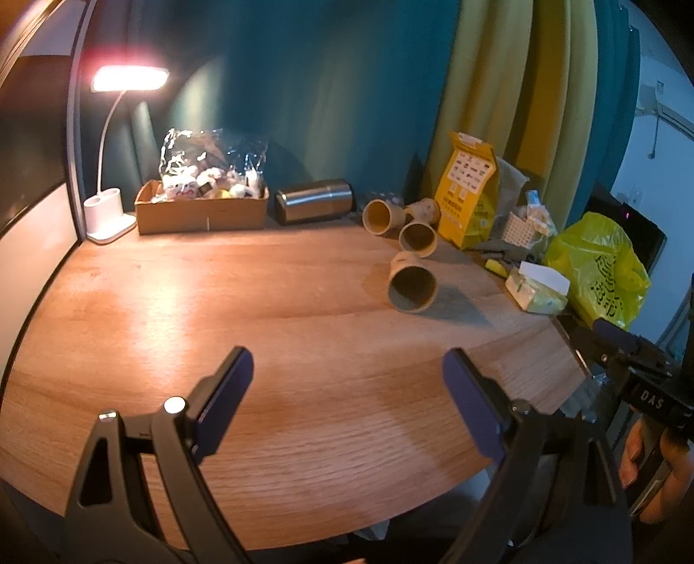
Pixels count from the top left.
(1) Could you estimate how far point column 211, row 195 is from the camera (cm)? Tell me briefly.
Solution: In camera coordinates, point column 211, row 195 has a depth of 41cm.
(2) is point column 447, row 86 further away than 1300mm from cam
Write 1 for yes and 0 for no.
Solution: 0
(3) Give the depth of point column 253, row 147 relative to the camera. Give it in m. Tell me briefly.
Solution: From the lens, point column 253, row 147 is about 0.48m away.
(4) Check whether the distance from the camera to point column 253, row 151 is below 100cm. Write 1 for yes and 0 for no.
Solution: 1
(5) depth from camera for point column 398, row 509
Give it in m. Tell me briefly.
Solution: Point column 398, row 509 has a depth from the camera of 0.16m.
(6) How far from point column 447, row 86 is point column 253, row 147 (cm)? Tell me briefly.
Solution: The distance from point column 253, row 147 to point column 447, row 86 is 51cm.
